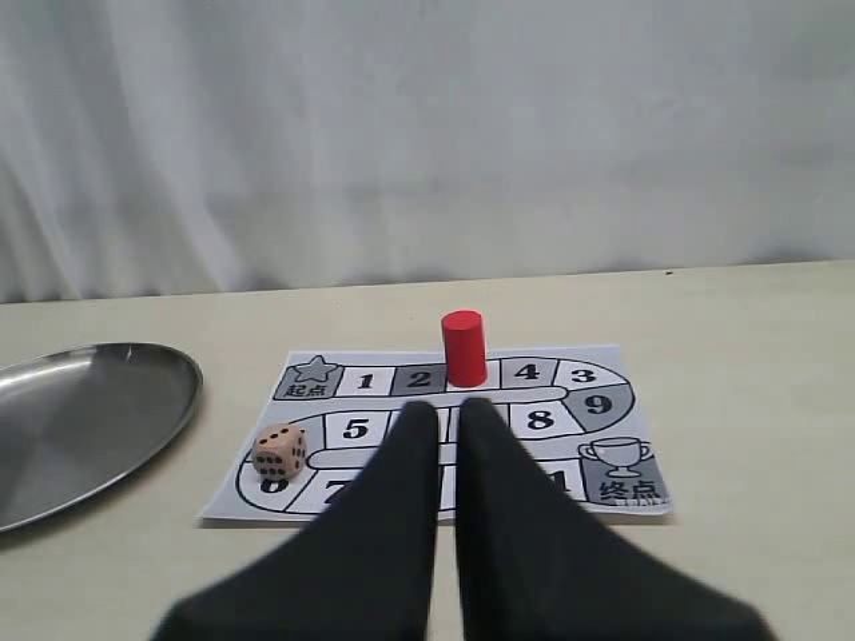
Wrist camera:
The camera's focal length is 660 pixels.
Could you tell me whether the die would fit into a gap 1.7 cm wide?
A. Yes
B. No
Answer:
B
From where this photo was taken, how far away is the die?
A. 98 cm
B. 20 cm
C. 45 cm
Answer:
C
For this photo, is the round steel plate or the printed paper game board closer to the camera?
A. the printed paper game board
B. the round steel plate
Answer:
A
